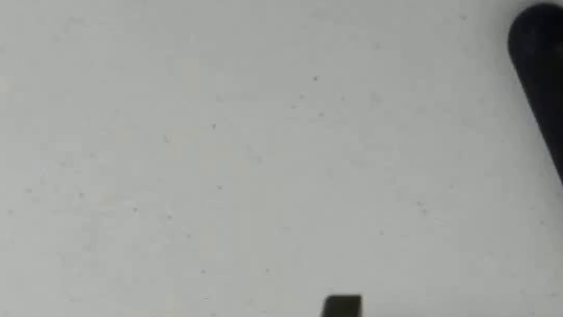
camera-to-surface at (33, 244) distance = 301 millimetres
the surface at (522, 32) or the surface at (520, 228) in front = The surface at (522, 32)
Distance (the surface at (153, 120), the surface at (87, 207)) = 43 millimetres
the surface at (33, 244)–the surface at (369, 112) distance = 132 millimetres
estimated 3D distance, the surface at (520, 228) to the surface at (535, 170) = 27 millimetres
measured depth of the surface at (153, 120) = 276 millimetres
